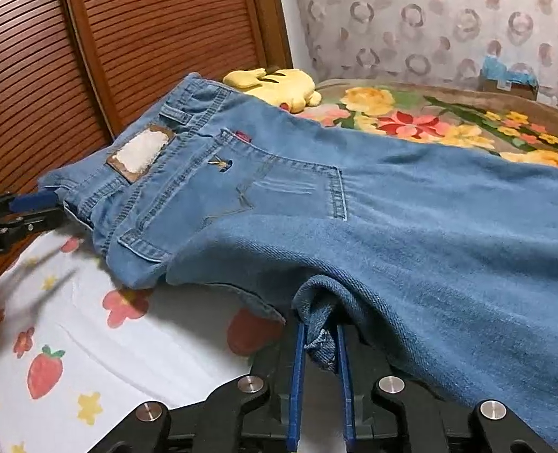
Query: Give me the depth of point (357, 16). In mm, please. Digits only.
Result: 1716
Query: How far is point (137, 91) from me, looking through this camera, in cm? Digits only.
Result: 92.1
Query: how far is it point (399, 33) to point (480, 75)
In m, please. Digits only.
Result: 0.501
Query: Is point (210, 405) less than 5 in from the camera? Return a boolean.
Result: true
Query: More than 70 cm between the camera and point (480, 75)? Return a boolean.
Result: true
